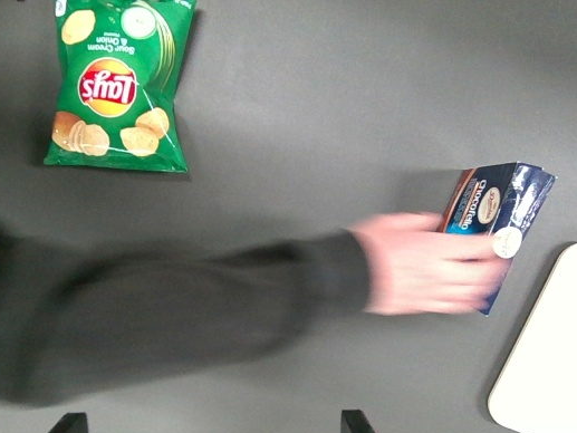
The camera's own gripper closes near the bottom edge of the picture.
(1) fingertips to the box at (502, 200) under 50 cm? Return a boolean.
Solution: true
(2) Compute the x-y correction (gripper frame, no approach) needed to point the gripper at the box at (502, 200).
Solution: right: 23.9 cm, up: 8.0 cm
